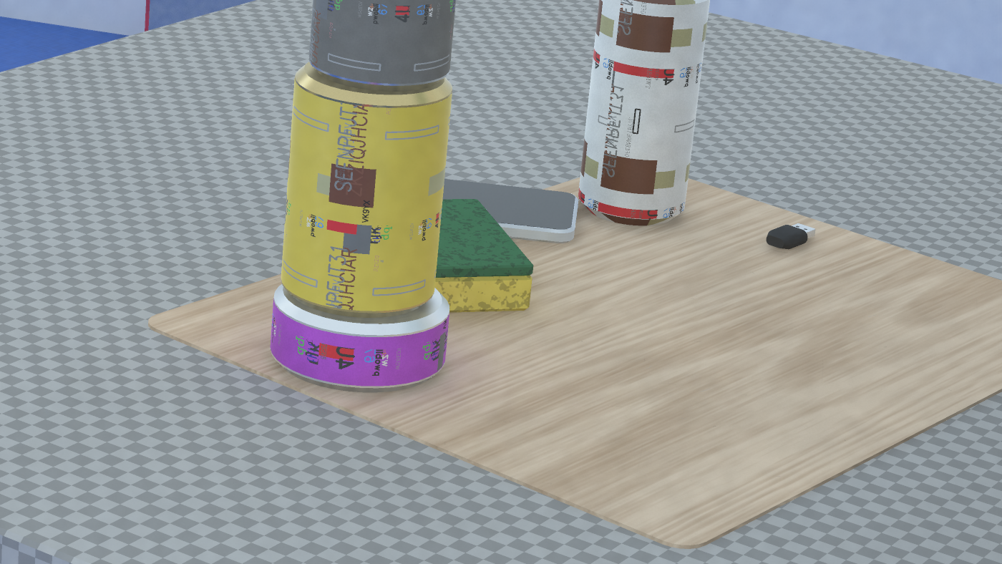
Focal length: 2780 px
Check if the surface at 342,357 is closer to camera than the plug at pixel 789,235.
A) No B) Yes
B
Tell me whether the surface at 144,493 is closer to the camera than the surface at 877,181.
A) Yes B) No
A
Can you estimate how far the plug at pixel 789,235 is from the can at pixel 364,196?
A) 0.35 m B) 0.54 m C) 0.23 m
A
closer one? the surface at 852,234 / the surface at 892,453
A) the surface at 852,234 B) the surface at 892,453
B
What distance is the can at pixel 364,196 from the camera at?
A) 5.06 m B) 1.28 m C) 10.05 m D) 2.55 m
B
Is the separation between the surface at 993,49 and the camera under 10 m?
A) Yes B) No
A
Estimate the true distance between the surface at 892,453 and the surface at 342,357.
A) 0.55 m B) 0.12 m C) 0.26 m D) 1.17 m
C
